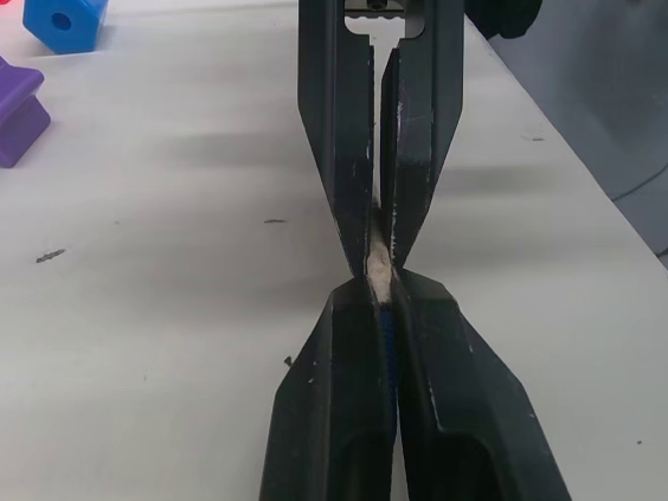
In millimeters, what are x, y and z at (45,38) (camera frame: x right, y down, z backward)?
(-128, -94, -205)

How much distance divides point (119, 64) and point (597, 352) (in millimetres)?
214

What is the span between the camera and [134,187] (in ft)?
0.485

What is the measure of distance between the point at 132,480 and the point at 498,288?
0.092 meters

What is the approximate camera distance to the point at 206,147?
16.1 centimetres

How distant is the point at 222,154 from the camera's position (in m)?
0.158

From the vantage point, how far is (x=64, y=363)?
107mm

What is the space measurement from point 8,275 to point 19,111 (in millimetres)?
66

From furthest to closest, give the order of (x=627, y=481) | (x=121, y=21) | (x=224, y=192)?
(x=121, y=21) > (x=224, y=192) > (x=627, y=481)

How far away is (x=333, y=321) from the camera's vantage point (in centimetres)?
7.4

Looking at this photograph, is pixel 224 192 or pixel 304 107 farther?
pixel 224 192

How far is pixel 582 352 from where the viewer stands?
0.351 feet

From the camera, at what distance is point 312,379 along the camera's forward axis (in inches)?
2.66

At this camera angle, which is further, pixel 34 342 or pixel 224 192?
pixel 224 192

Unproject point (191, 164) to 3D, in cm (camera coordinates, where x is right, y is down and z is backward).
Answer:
(-4.7, -2.9, -15.5)

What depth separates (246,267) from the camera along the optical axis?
12.4 centimetres

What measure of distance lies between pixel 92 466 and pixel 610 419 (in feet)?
0.345

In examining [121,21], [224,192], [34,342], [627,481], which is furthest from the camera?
[121,21]

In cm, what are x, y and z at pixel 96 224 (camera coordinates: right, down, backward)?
(-6.9, -0.8, -13.7)

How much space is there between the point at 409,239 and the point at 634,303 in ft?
0.212

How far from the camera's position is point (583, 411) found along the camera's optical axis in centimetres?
9.8

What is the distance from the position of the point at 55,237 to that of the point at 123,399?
60 millimetres

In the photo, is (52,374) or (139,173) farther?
(139,173)
